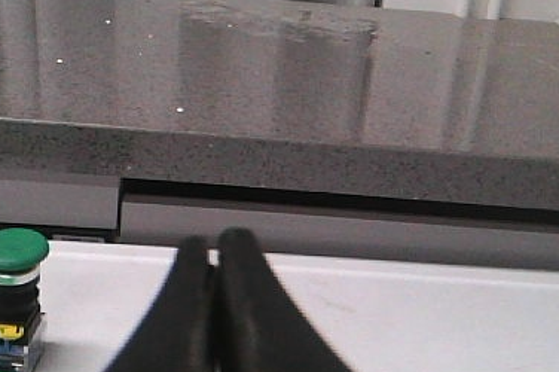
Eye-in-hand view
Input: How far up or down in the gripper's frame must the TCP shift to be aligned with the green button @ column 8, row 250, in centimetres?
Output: 14.9 down
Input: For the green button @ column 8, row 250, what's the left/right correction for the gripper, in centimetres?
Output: 11.3 to the left
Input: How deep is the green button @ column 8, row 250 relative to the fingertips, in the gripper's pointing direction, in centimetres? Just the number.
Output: 24.0
